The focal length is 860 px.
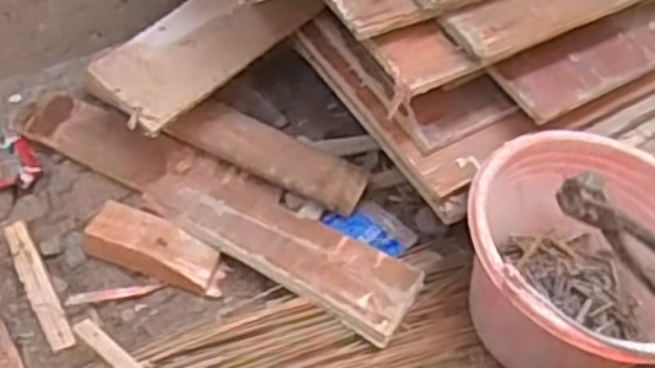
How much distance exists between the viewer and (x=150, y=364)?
2.661ft

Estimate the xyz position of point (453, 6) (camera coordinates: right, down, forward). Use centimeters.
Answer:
(11.5, -16.2, 78.1)

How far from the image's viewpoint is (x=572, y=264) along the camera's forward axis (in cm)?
93.4

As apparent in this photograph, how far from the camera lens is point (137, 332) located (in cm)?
87.7

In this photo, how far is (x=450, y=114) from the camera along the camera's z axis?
90.3 cm

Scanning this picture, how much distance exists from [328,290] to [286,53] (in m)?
0.366

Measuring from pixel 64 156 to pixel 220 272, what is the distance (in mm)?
232

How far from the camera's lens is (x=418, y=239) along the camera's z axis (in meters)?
0.998

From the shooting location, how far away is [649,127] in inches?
40.05

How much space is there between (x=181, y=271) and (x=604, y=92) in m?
0.479

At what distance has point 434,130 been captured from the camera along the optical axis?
89.9cm

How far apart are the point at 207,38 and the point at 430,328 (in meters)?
0.393

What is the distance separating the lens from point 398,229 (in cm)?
99.3

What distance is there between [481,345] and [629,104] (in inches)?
12.71

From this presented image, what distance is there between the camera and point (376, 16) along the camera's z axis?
30.51 inches

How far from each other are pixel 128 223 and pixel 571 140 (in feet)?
1.568

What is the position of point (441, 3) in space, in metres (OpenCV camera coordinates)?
(0.103, -0.164, 0.775)

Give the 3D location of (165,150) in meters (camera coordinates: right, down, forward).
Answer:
(-0.191, -0.040, 1.006)
